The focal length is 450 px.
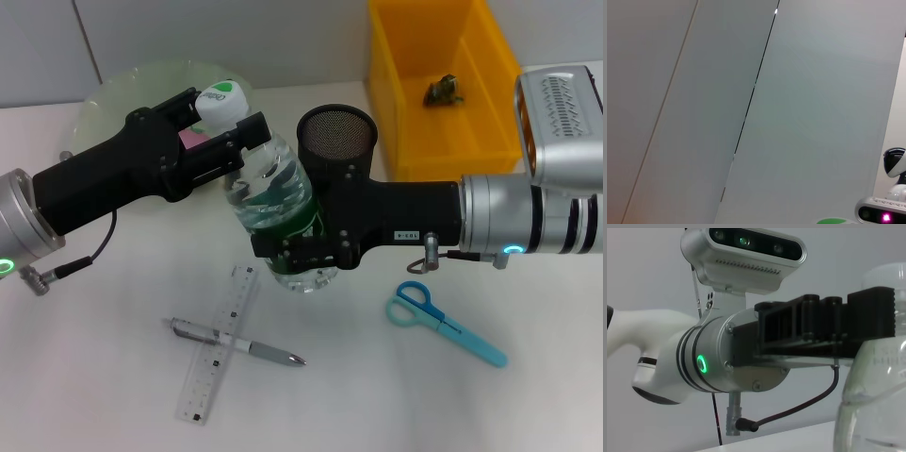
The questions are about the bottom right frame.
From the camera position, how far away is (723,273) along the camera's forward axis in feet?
0.927

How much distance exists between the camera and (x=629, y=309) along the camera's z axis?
721 millimetres

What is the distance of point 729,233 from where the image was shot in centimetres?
26.1

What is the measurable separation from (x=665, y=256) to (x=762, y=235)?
1.557 ft

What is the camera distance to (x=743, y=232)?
264mm

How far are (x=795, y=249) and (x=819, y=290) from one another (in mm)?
489

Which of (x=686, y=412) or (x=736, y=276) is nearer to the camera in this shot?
(x=736, y=276)

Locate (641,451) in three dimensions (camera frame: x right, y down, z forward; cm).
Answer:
(-18.4, 17.9, 75.9)

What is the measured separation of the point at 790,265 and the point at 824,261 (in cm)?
48.8

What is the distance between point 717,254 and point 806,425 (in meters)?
0.590

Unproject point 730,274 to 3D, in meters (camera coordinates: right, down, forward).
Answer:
(-0.016, -0.041, 0.285)

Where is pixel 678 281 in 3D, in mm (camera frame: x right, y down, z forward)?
(-123, -93, 728)

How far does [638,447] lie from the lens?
757mm

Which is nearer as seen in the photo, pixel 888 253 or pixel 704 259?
pixel 704 259

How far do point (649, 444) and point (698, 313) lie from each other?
22.5cm

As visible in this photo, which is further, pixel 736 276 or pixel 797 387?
pixel 797 387

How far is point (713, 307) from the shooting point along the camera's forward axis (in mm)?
290

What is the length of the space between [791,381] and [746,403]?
0.086 metres

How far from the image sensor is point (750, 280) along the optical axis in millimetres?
296

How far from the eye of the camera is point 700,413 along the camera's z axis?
2.530 ft

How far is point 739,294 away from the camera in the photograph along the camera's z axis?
309 mm
